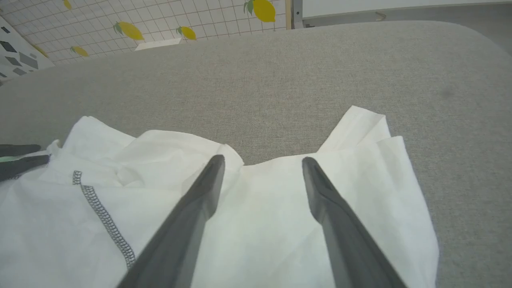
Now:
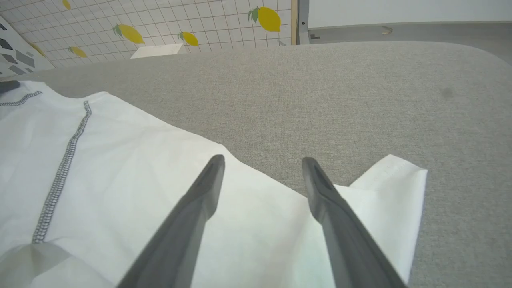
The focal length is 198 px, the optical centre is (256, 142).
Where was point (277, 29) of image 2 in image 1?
[272, 20]
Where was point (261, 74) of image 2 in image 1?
[257, 55]
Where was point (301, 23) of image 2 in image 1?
[296, 12]
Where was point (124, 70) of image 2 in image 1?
[131, 60]
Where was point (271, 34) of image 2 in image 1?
[267, 24]
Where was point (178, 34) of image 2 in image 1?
[176, 29]
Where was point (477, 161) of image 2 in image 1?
[447, 116]
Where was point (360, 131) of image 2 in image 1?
[345, 96]
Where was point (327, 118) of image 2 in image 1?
[316, 88]
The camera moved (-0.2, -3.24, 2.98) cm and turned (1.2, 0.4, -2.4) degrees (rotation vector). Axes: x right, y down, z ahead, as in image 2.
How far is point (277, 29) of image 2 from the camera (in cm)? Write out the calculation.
Match in image 1: (272, 20)
Lens distortion: small
Corrected for the turn = (272, 20) rotated by (-1.2, -0.4, 2.4) degrees = (275, 26)
Disparity in y = 26 - 29 = -3 px, too small to triangulate
Estimated depth ≈ 75.8 cm
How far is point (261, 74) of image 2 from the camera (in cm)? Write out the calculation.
Match in image 1: (257, 55)
Lens distortion: small
Corrected for the turn = (257, 55) rotated by (-1.2, -0.4, 2.4) degrees = (259, 60)
Disparity in y = 60 - 74 = -14 px
Pixels from centre = 60 - 142 = -82 px
Depth = (focal length * move down - pixels from centre * move ahead) / disparity = (198 * (-3.24) - (-82) * 2.98) / (-14) = (-641.52 - (-244.36)) / (-14) = -397.16 / (-14) = 28.4 cm
